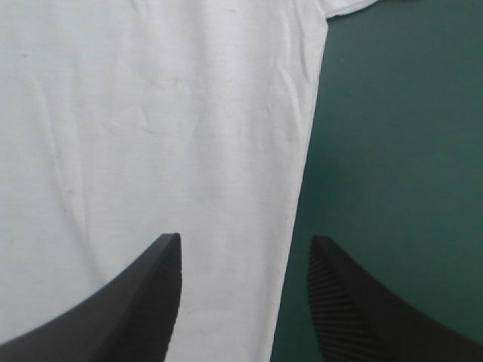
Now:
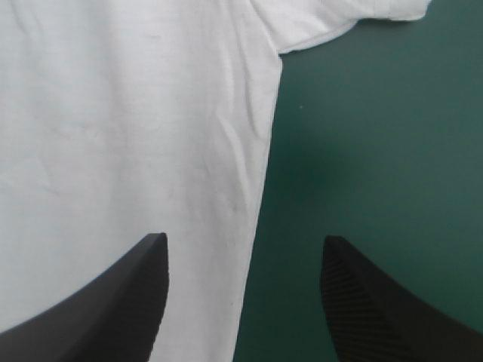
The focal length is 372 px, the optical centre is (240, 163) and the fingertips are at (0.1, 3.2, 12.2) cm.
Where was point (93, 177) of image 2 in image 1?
[179, 119]
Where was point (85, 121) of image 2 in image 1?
[177, 76]
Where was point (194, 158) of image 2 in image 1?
[258, 101]
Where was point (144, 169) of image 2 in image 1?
[220, 110]
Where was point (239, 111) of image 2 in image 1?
[295, 62]
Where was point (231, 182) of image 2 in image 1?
[287, 118]
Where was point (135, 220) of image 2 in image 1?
[210, 151]
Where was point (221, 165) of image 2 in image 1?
[280, 105]
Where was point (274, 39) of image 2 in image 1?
[322, 6]
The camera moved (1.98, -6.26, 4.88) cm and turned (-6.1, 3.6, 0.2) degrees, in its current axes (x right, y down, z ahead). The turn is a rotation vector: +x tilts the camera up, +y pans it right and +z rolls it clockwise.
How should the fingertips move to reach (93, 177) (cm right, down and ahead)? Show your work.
Match in image 1: (179, 119)
Lens distortion: small
Corrected for the turn = (179, 119) rotated by (6.1, -3.6, -0.2) degrees = (153, 78)
Shift in y = 78 - 177 = -99 px
Pixels from centre = 78 - 163 = -85 px
Depth = (focal length * move down - pixels from centre * move ahead) / shift = (372 * (-6.26) - (-85) * 4.88) / (-99) = (-2328.72 - (-414.8)) / (-99) = -1913.92 / (-99) = 19.3 cm
Right of the camera = (x - centre x) * depth / focal length = (93 - 240) * 19.3 / 372 = -7.6 cm
Down from the camera = (y - centre y) * depth / focal length = (177 - 163) * 19.3 / 372 = 0.7 cm
From the fingertips = (right, down, depth) - fingertips = (-7.6, 0.7, 19.3) - (0.1, 3.2, 12.2) = (-7.7, -2.5, 7.1) cm
Between the fingers? no
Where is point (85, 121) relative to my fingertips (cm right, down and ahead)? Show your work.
Match in image 1: (177, 76)
Lens distortion: small
Corrected for the turn = (177, 76) rotated by (6.1, -3.6, -0.2) degrees = (150, 32)
Shift in y = 32 - 121 = -89 px
Pixels from centre = 32 - 163 = -131 px
Depth = (focal length * move down - pixels from centre * move ahead) / shift = (372 * (-6.26) - (-131) * 4.88) / (-89) = (-2328.72 - (-639.28)) / (-89) = -1689.44 / (-89) = 19.0 cm
Right of the camera = (x - centre x) * depth / focal length = (85 - 240) * 19.0 / 372 = -7.9 cm
Down from the camera = (y - centre y) * depth / focal length = (121 - 163) * 19.0 / 372 = -2.1 cm
From the fingertips = (right, down, depth) - fingertips = (-7.9, -2.1, 19.0) - (0.1, 3.2, 12.2) = (-8.0, -5.3, 6.8) cm
Between the fingers? no
